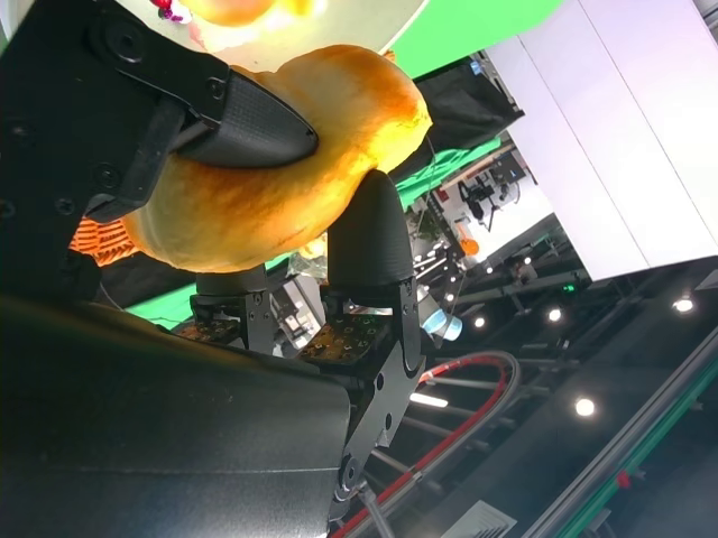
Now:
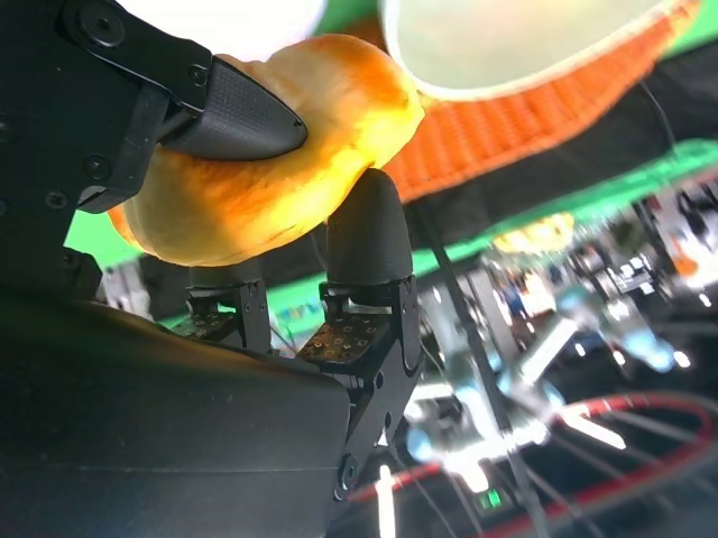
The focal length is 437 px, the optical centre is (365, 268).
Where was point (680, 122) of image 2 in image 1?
[436, 135]
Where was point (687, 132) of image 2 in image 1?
[442, 143]
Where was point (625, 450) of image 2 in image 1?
[449, 408]
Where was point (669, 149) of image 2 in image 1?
[431, 156]
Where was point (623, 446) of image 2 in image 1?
[447, 405]
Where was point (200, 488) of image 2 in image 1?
on the gripper
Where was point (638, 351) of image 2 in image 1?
[434, 328]
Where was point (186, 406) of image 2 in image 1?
on the gripper
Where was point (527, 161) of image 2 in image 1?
hidden
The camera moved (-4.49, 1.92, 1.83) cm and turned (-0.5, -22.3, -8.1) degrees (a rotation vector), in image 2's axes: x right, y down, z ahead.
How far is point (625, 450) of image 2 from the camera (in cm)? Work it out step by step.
Same point in image 1: (449, 408)
Lens distortion: small
Corrected for the turn = (449, 408) rotated by (0.5, 22.3, 8.1) degrees = (624, 451)
Parallax in x = 624 - 625 = -1 px, too small to triangulate
Depth ~ 445.3 cm
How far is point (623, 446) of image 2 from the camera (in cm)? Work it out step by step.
Same point in image 1: (447, 405)
Lens distortion: small
Corrected for the turn = (447, 405) rotated by (0.5, 22.3, 8.1) degrees = (621, 447)
Parallax in x = 621 - 623 = -2 px, too small to triangulate
Depth ~ 449.5 cm
